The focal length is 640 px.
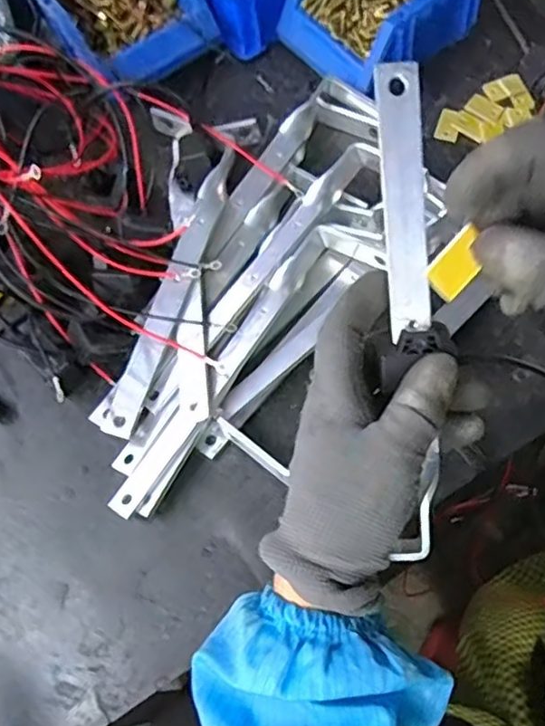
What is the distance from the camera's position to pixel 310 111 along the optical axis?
1.753 ft

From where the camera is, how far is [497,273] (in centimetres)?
26.8

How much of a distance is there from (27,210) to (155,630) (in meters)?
0.294

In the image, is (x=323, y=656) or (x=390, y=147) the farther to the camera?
(x=390, y=147)

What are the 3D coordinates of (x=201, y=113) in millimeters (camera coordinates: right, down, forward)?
(-56, -208, 588)

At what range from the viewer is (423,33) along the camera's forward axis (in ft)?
1.764

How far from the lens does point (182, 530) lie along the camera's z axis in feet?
1.418

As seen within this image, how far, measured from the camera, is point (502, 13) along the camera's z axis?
22.38 inches

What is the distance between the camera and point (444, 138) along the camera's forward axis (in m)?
0.539

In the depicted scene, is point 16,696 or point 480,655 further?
point 480,655

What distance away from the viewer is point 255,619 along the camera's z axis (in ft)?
0.925

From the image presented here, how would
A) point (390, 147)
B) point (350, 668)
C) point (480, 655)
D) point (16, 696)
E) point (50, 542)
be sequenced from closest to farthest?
point (350, 668)
point (390, 147)
point (16, 696)
point (50, 542)
point (480, 655)

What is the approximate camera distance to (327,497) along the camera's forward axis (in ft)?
0.909

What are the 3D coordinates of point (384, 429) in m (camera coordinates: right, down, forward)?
(0.051, 0.031, 0.283)

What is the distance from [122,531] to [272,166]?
11.66 inches

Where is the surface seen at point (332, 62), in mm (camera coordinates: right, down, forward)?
(52, -240, 549)

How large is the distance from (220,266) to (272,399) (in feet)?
0.361

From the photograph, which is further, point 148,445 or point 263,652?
point 148,445

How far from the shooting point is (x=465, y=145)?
0.533 metres

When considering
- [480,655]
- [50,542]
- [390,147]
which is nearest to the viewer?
[390,147]

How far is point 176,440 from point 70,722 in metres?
0.184

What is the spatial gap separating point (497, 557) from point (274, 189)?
85.8cm

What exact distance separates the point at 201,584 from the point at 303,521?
164mm
